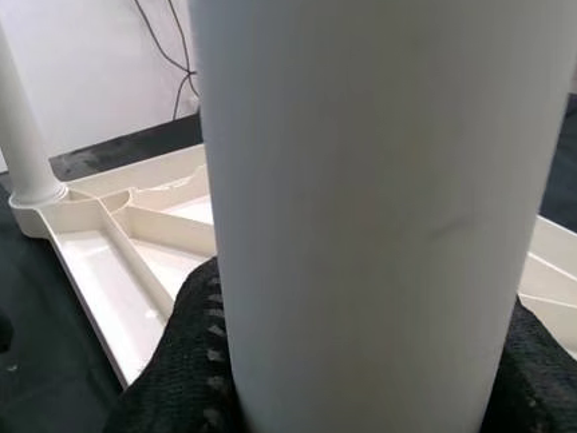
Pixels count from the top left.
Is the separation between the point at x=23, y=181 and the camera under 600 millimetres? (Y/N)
Y
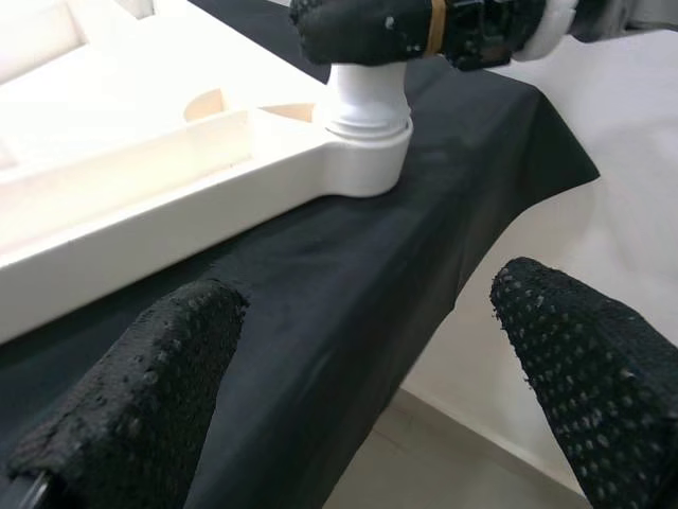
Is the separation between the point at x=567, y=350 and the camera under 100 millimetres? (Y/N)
Y
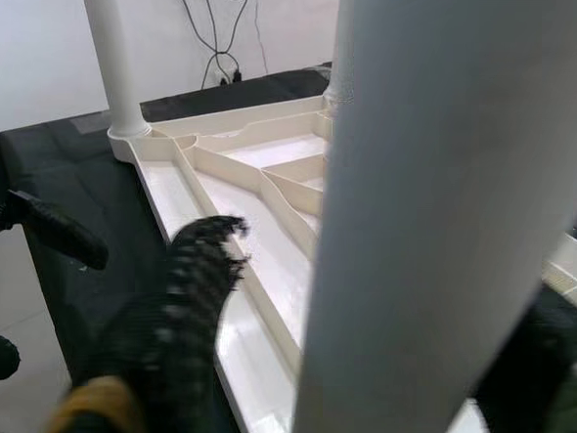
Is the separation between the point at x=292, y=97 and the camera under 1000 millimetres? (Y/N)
Y
